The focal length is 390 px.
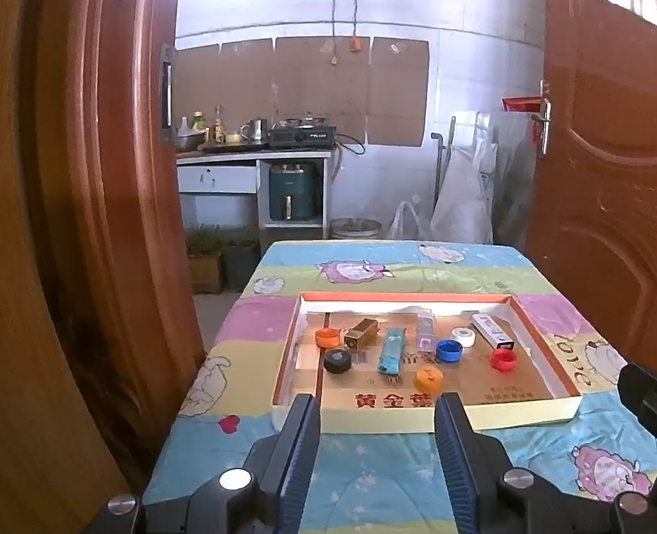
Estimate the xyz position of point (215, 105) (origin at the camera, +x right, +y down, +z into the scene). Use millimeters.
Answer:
(-709, -988, 2182)

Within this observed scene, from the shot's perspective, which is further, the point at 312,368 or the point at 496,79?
the point at 496,79

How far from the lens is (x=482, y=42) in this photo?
6.357 feet

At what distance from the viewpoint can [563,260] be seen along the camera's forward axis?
97.2 centimetres

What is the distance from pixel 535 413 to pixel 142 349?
1.224 feet

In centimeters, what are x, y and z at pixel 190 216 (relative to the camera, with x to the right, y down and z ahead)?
(-79.6, -29.9, 213.4)

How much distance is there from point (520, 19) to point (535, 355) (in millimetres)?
2368

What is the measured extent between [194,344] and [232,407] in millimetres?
98

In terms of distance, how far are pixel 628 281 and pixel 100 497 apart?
0.964 m

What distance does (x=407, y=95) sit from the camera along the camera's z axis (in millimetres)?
2104

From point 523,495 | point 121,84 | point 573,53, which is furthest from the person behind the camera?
point 573,53

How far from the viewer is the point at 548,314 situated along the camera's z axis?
527 millimetres

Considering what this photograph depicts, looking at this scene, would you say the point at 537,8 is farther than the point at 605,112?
Yes

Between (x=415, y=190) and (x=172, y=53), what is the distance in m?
2.045

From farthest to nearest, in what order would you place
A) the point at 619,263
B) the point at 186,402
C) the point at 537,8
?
the point at 537,8 > the point at 619,263 > the point at 186,402

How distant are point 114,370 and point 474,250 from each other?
2.351ft

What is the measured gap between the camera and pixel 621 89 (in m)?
0.652

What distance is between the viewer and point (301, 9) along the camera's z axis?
1954 millimetres

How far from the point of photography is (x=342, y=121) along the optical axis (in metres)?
2.177

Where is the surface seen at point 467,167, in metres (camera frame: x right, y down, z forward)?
(0.595, -0.448, 1.598)

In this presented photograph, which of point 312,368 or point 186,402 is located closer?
point 186,402

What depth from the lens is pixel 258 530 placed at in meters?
0.066

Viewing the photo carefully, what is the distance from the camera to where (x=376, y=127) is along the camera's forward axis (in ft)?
7.147
